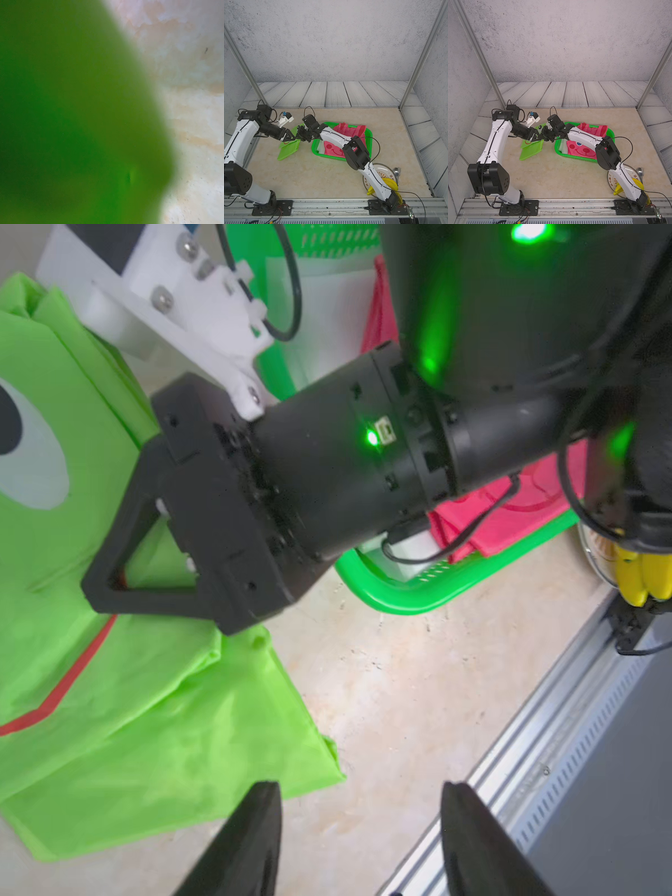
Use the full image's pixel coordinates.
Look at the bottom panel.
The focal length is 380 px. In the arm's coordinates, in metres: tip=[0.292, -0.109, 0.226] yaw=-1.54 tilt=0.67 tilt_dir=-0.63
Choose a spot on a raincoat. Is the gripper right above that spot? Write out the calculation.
Raincoat: pixel (3, 573)
Spot straight below the gripper: (275, 711)
Offset right in the image ≈ -0.100 m
Offset up in the image ≈ 0.055 m
Image right, in the arm's axes = (cos(yaw), sin(yaw)) = (cos(-1.54), sin(-1.54)) = (0.031, -1.000)
Image up, in the arm's axes = (-sin(yaw), cos(yaw)) = (1.000, 0.031)
Move = offset right * image right + offset up * image up = -0.100 * (0.031, -1.000) + 0.055 * (1.000, 0.031) = (0.052, 0.102) m
Goal = tip + move = (0.292, -0.109) + (0.052, 0.102) = (0.344, -0.007) m
Distance to move = sqrt(0.052^2 + 0.102^2) = 0.114 m
Lined up (within 0.02 m)? 0.114 >= 0.02, so no
